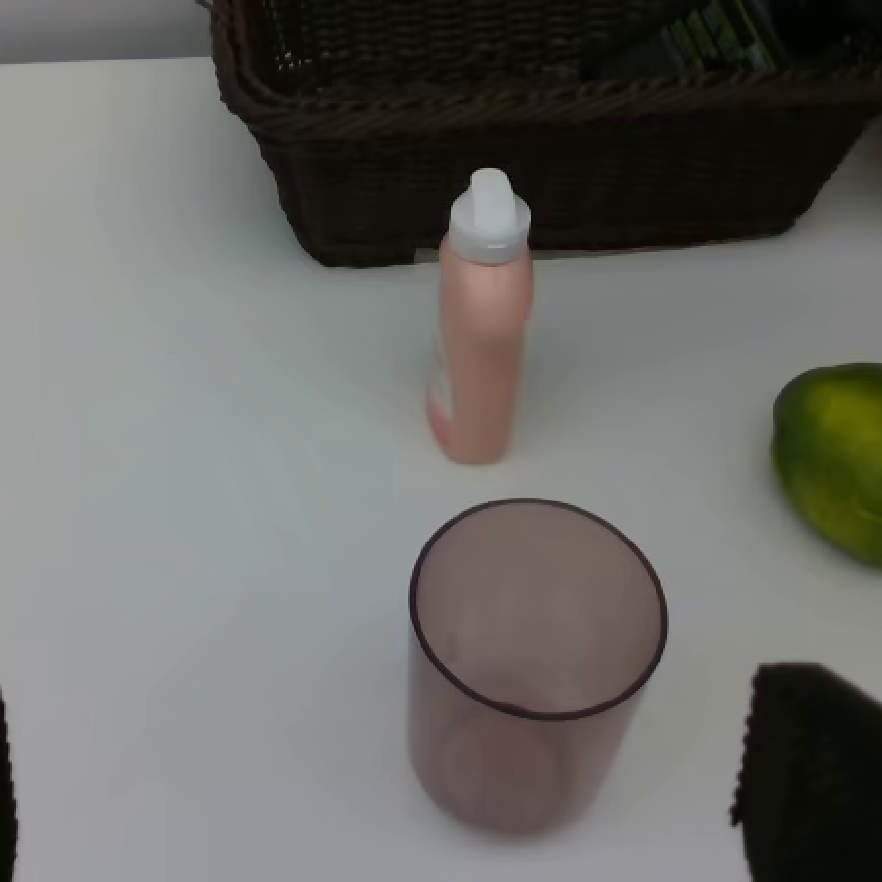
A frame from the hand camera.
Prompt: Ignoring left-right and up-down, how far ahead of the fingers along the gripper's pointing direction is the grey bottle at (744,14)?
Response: About 0.404 metres

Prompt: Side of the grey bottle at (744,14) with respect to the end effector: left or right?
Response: Right

